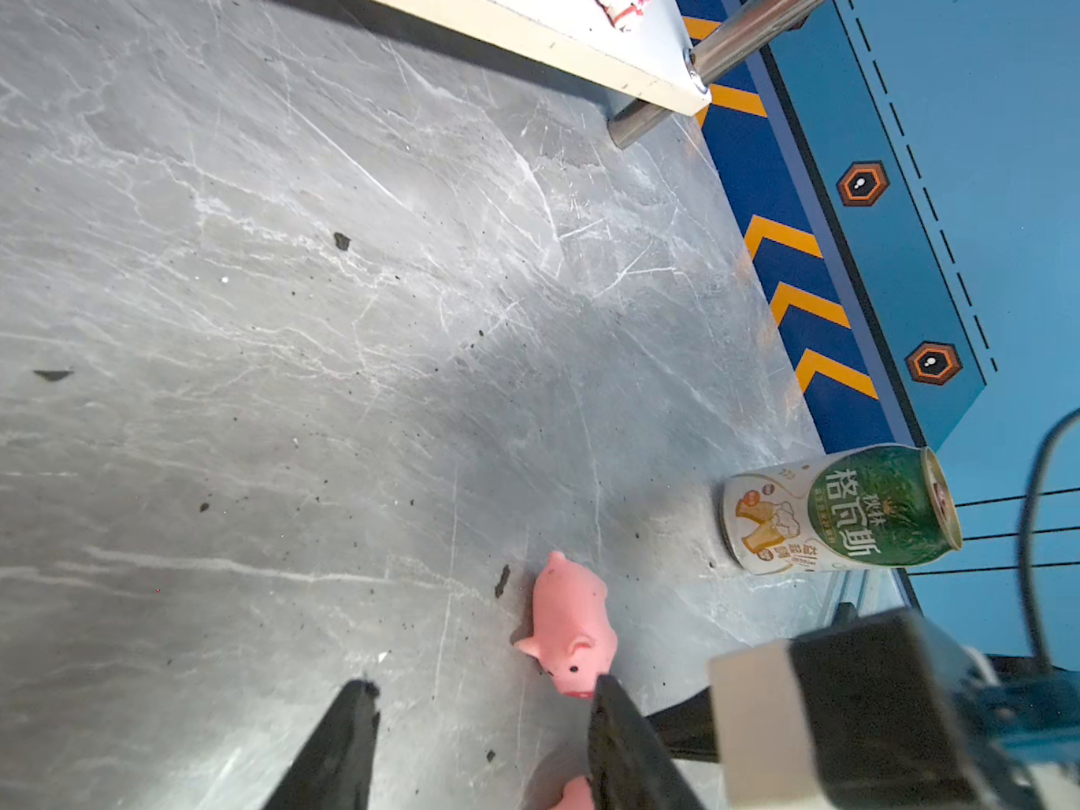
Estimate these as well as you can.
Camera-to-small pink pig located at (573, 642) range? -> 19.7 centimetres
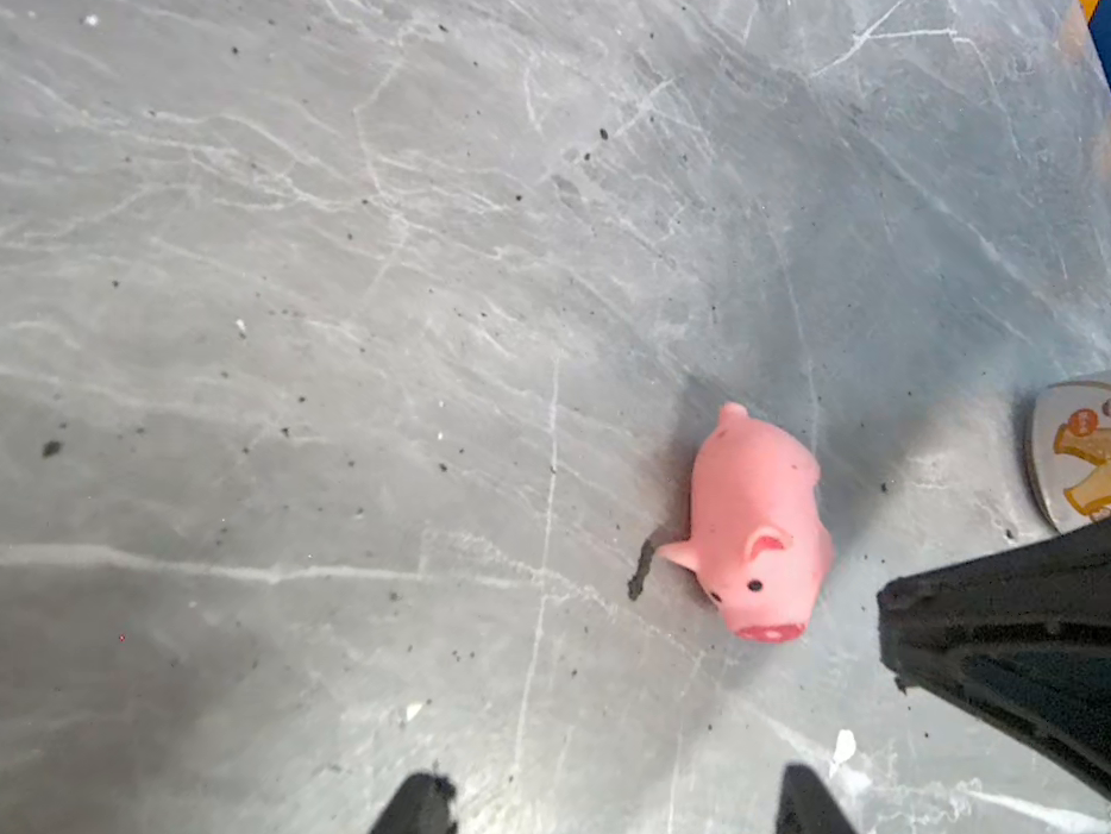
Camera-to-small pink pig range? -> 17.2 centimetres
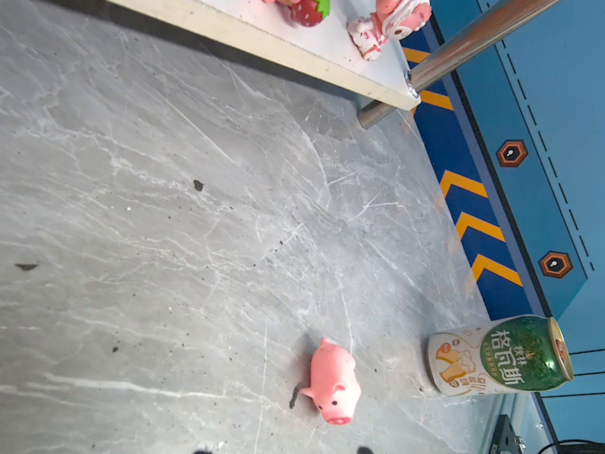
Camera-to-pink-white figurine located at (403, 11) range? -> 26.0 centimetres
